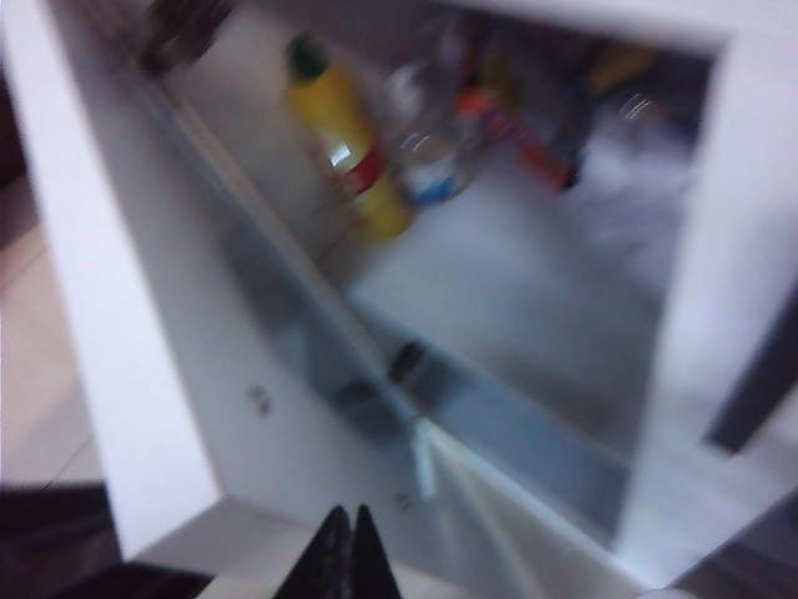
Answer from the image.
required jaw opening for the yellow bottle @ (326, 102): 6 centimetres.
